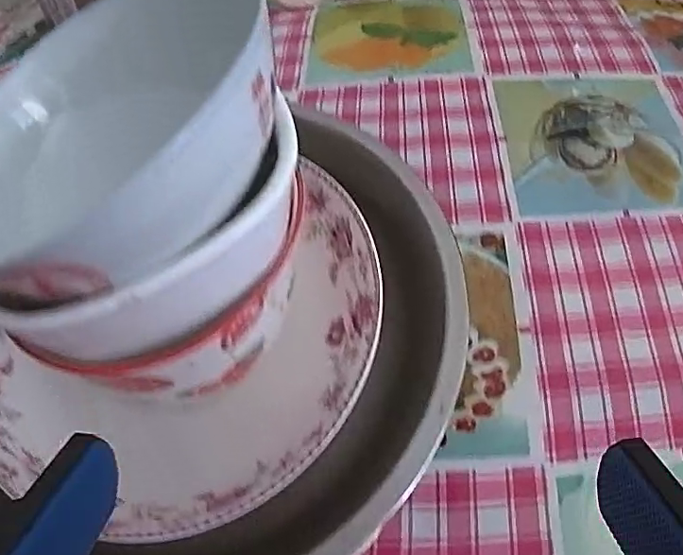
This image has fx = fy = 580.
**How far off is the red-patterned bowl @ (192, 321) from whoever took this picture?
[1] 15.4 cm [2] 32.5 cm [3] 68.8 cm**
1

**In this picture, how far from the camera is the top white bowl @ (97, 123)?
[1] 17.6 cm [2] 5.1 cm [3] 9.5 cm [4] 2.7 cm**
1

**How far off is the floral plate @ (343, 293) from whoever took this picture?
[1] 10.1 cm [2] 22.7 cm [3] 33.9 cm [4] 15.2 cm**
2

